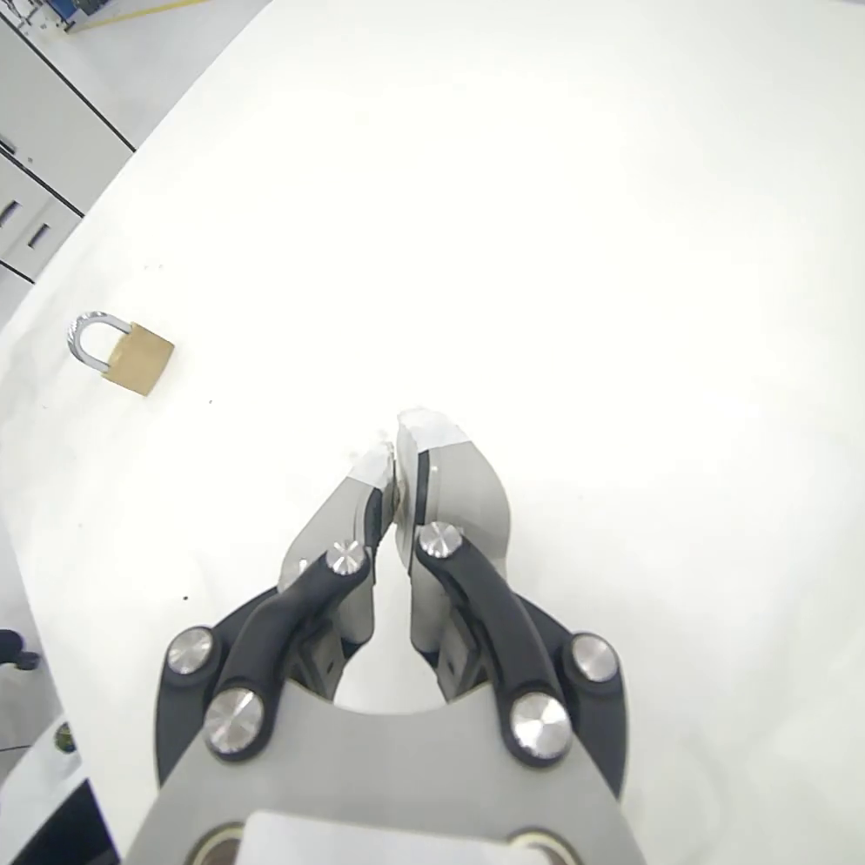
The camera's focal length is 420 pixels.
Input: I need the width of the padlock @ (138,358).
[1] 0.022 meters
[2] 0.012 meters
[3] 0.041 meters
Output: 3
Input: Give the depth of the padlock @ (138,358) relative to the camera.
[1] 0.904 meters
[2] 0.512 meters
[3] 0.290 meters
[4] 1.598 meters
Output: 3
